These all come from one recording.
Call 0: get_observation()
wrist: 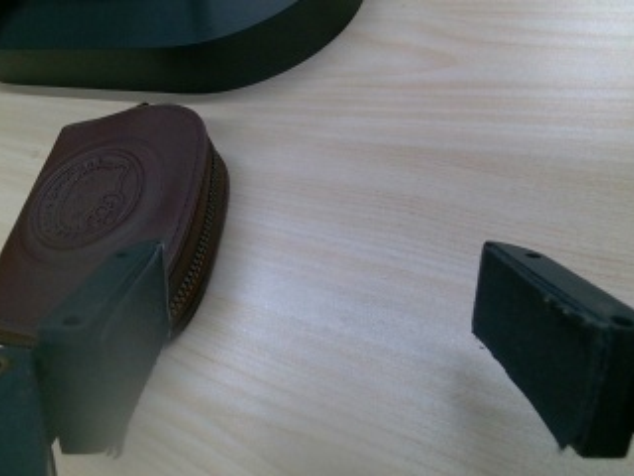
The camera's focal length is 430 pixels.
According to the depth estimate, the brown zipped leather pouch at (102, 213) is sixteen centimetres from the camera.
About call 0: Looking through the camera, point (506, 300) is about nine centimetres away.
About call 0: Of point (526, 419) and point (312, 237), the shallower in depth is point (526, 419).
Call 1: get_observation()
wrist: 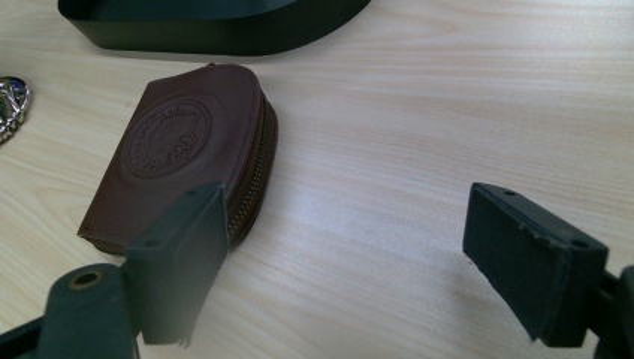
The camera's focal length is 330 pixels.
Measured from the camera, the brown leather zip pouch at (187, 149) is fifteen centimetres away.
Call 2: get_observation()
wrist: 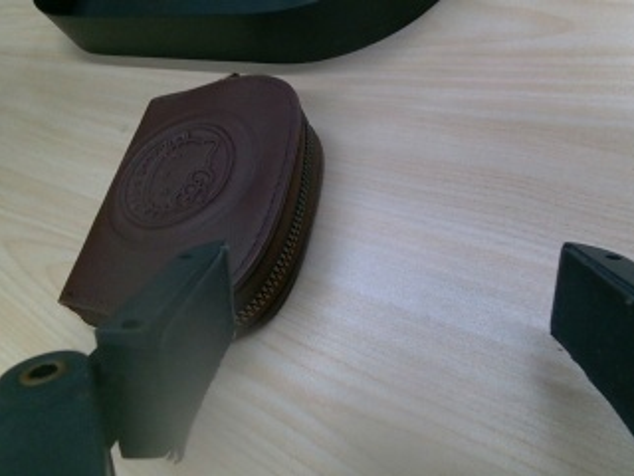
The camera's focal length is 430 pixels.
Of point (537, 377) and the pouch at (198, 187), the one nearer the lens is point (537, 377).
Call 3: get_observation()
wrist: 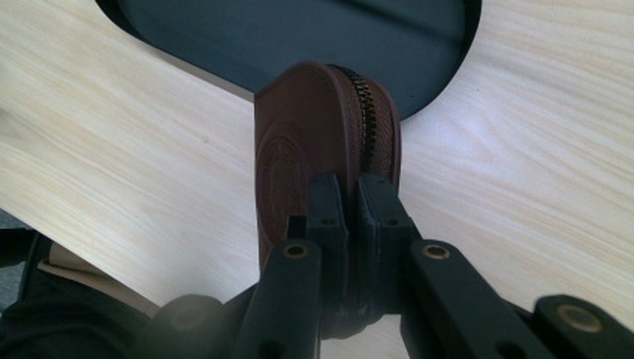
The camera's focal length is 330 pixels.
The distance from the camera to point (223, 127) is twenty-six centimetres.
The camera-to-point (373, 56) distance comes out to twenty-four centimetres.
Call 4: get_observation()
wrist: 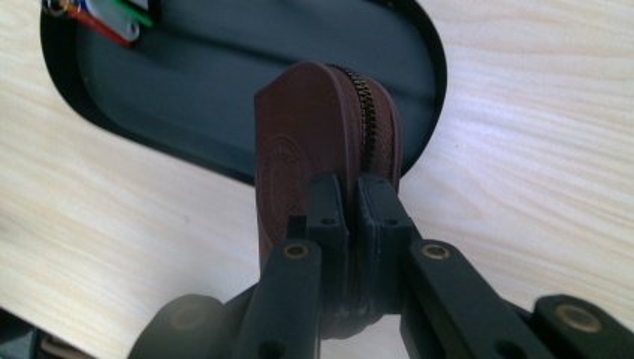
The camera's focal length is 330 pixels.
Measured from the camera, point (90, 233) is twenty-eight centimetres away.
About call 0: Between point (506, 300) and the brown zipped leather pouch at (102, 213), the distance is fourteen centimetres.
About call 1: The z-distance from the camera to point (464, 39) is seventeen centimetres.
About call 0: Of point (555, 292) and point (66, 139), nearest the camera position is point (555, 292).
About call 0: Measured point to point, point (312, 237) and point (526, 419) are nine centimetres apart.
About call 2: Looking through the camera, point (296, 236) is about fifteen centimetres away.
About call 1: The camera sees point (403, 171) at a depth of fifteen centimetres.
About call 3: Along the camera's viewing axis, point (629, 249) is twenty-three centimetres out.
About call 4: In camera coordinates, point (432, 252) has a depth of seven centimetres.
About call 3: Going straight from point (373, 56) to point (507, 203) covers fifteen centimetres.
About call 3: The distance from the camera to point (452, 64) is twenty-three centimetres.
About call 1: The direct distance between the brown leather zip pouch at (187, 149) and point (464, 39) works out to sixteen centimetres.
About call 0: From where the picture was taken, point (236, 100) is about twenty-one centimetres away.
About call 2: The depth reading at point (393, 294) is fourteen centimetres.
